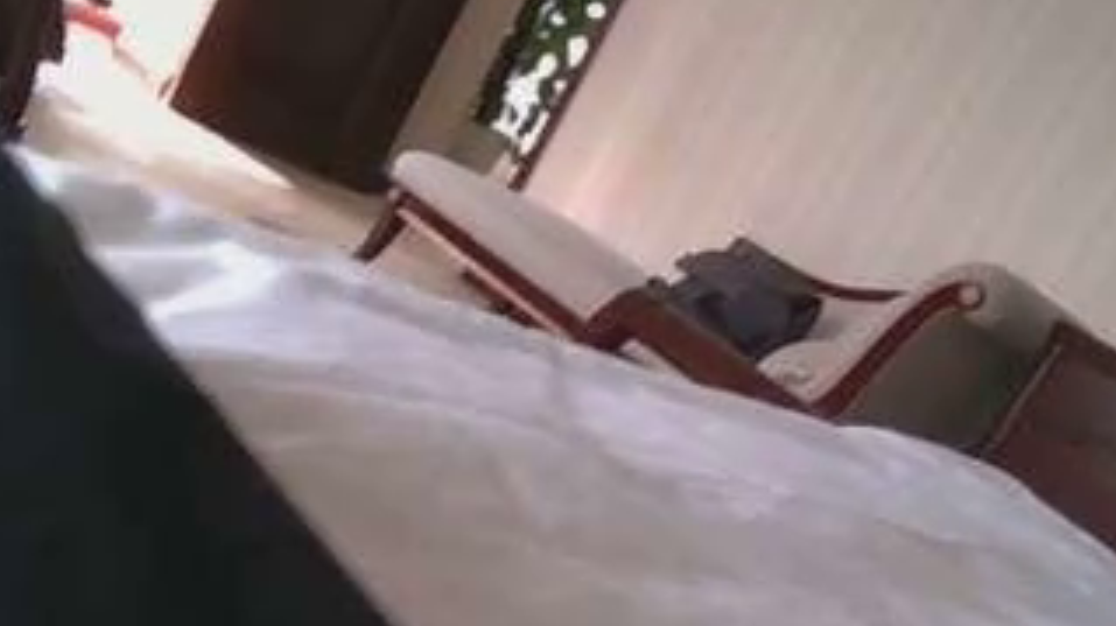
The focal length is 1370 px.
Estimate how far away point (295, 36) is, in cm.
481.9
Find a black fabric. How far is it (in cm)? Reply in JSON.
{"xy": [739, 292], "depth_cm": 351.3}
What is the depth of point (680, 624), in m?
0.541
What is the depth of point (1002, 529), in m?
1.214
